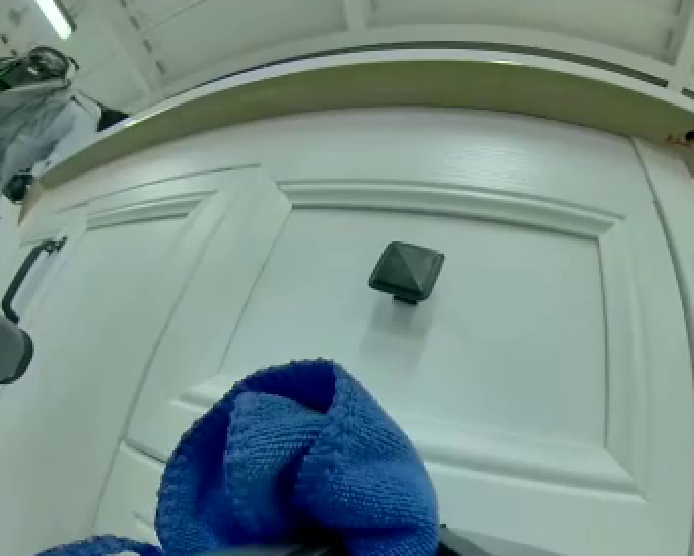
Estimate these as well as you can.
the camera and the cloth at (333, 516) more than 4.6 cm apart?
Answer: Yes
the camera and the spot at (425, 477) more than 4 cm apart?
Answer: Yes
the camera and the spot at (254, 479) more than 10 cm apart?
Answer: No
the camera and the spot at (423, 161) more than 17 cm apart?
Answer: Yes
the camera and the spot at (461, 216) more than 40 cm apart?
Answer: No
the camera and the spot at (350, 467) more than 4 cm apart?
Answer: Yes
